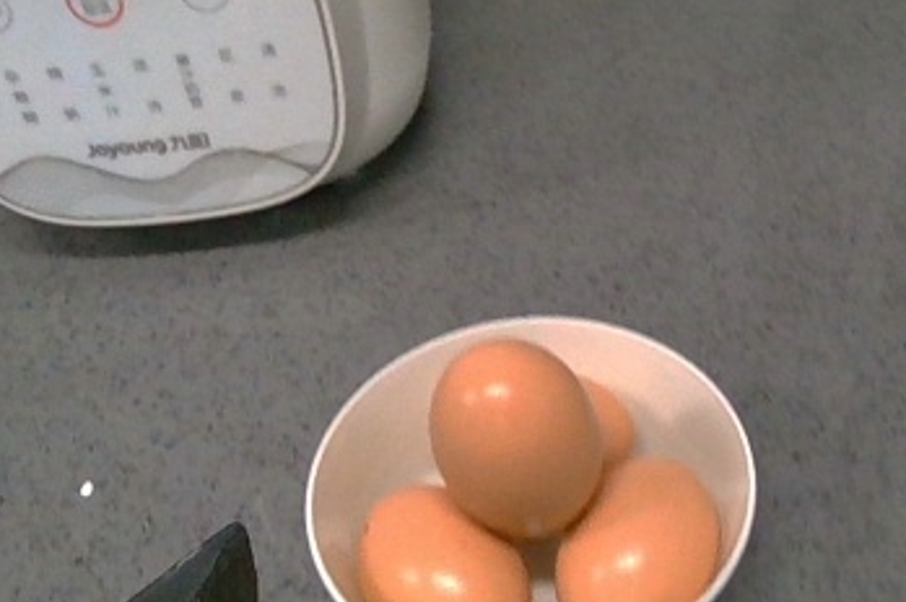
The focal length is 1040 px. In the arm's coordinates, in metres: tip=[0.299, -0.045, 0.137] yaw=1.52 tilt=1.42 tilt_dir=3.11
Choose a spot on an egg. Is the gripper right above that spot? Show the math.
Egg: pixel (447, 587)
Going straight down, the gripper lands: below the image
Offset right in the image ≈ -0.048 m
Offset up in the image ≈ 0.096 m
Image right, in the arm's axes = (cos(yaw), sin(yaw)) = (cos(1.52), sin(1.52)) = (0.051, 0.999)
Image up, in the arm's axes = (-sin(yaw), cos(yaw)) = (-0.999, 0.051)
Move = offset right · image right + offset up · image up = -0.048 · (0.051, 0.999) + 0.096 · (-0.999, 0.051) = (-0.098, -0.043) m
Goal = tip + move = (0.299, -0.045) + (-0.098, -0.043) = (0.201, -0.088) m
Distance to move = √((-0.098)² + (-0.043)²) = 0.107 m
Lined up (within 0.02 m)? 0.107 ≥ 0.02, so no
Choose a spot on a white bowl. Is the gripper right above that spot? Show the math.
White bowl: pixel (372, 452)
Going straight down, the gripper lands: below the image
Offset right in the image ≈ -0.074 m
Offset up in the image ≈ 0.143 m
Image right, in the arm's axes = (cos(yaw), sin(yaw)) = (cos(1.52), sin(1.52)) = (0.051, 0.999)
Image up, in the arm's axes = (-sin(yaw), cos(yaw)) = (-0.999, 0.051)
Move = offset right · image right + offset up · image up = -0.074 · (0.051, 0.999) + 0.143 · (-0.999, 0.051) = (-0.147, -0.067) m
Goal = tip + move = (0.299, -0.045) + (-0.147, -0.067) = (0.152, -0.112) m
Distance to move = √((-0.147)² + (-0.067)²) = 0.162 m
Lined up (within 0.02 m)? 0.162 ≥ 0.02, so no
